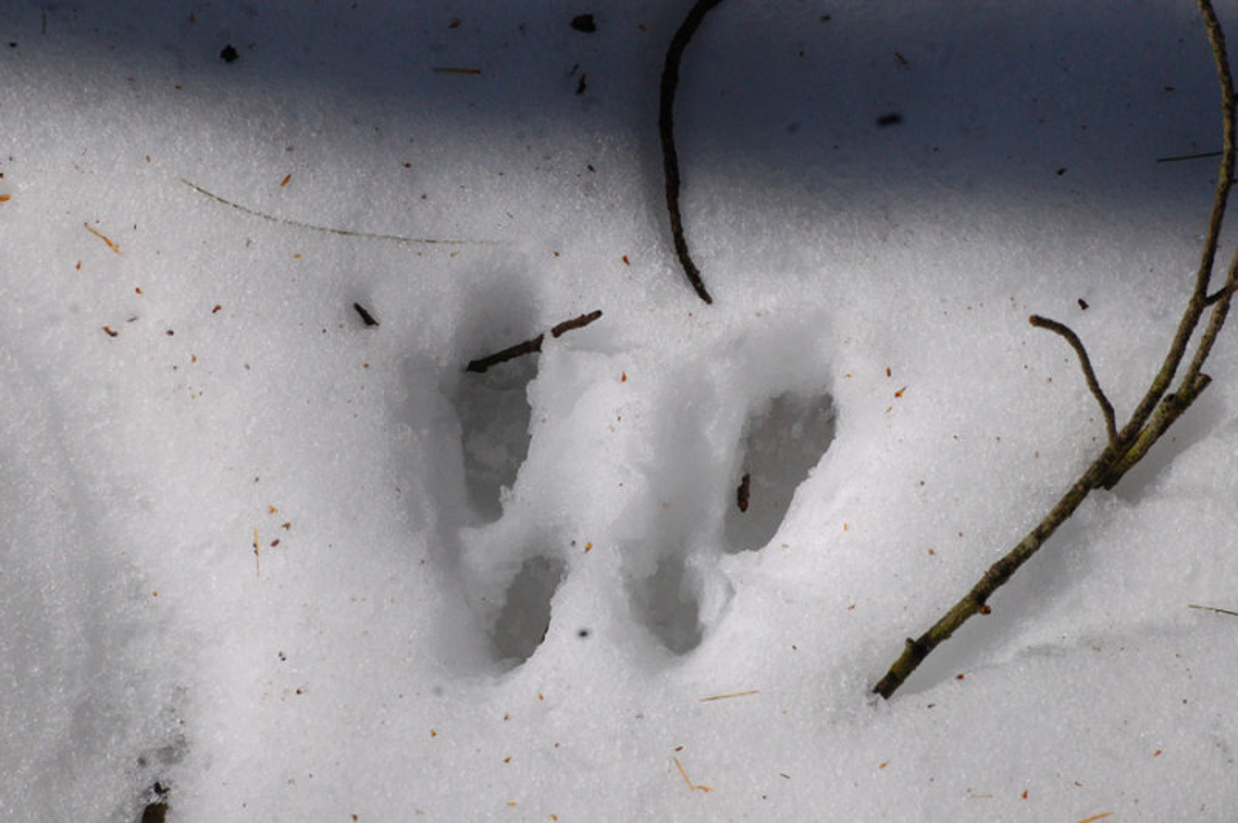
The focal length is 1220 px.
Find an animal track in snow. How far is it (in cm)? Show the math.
Pixel: (638, 478)
Edges: (452, 571), (827, 395)
Size in pixels = √((827 − 452)² + (571 − 395)²) = 414 px
Physical size ≈ 12.0 cm
Distance from the camera = focal length × physical size ÷ size in pixels = 1220 × 12.0 ÷ 414 = 35.4 cm
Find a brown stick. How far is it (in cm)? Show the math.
Pixel: (530, 344)
Edges: (465, 370), (601, 313)
Size in pixels = √((601 − 465)² + (370 − 313)²) = 147 px
Physical size ≈ 4.3 cm
Distance from the camera = focal length × physical size ÷ size in pixels = 1220 × 4.3 ÷ 147 = 35.7 cm
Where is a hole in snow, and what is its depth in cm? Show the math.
Pixel: (776, 464)
Edges: (732, 551), (817, 395)
Size in pixels = √((817 − 732)² + (551 − 395)²) = 178 px
Physical size ≈ 5.3 cm
Distance from the camera = focal length × physical size ÷ size in pixels = 1220 × 5.3 ÷ 178 = 36.3 cm
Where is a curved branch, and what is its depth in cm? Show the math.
Pixel: (1085, 367)
Edges: (1037, 314), (1116, 441)
Size in pixels = √((1116 − 1037)² + (441 − 314)²) = 150 px
Physical size ≈ 4.0 cm
Distance from the camera = focal length × physical size ÷ size in pixels = 1220 × 4.0 ÷ 150 = 32.5 cm
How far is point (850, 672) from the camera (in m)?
0.336
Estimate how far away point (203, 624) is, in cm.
34.2
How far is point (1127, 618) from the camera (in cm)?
33.8
